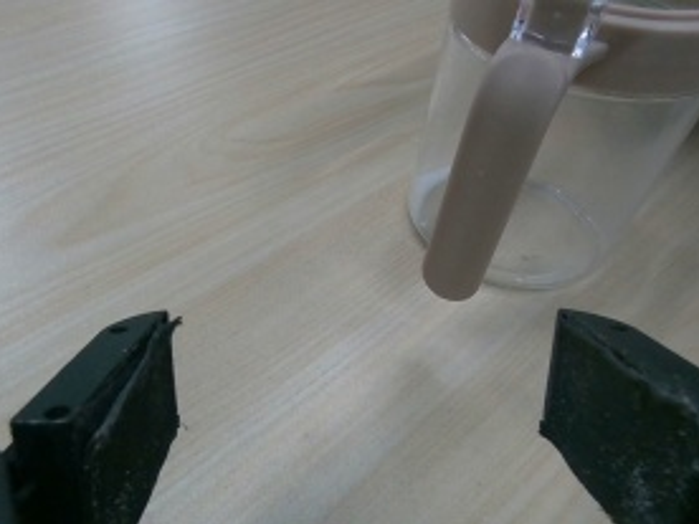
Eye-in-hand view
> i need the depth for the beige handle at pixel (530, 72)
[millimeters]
119 mm
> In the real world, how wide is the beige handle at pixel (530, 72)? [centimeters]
1.7 cm
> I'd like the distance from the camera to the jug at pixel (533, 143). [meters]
0.125 m
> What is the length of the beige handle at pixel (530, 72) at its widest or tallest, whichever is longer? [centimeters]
6.7 cm
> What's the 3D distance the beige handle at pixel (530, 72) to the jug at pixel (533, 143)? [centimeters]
1.5 cm
